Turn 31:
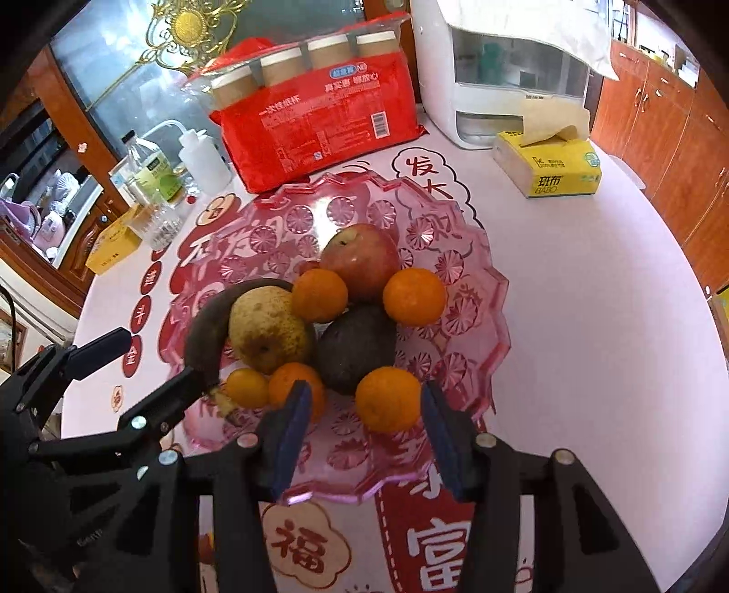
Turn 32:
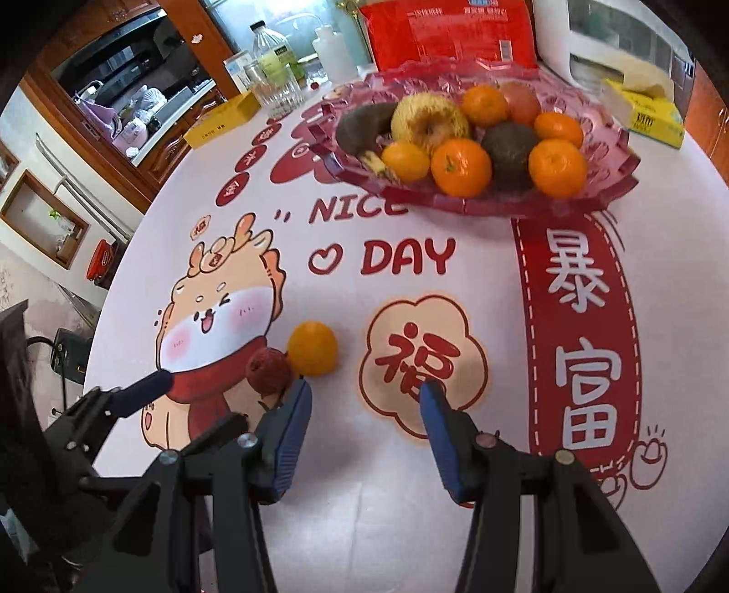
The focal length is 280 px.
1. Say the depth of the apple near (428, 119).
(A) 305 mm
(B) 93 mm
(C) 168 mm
(C) 168 mm
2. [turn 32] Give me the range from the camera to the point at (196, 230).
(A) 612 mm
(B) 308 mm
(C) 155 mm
(B) 308 mm
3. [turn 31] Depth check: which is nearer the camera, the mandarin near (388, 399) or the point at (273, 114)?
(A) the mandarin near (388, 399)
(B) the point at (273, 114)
(A) the mandarin near (388, 399)
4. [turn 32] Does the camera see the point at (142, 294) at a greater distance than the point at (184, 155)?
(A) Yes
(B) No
(B) No
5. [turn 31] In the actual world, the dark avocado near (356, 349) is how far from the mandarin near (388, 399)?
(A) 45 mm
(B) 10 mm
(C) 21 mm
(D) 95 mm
(A) 45 mm
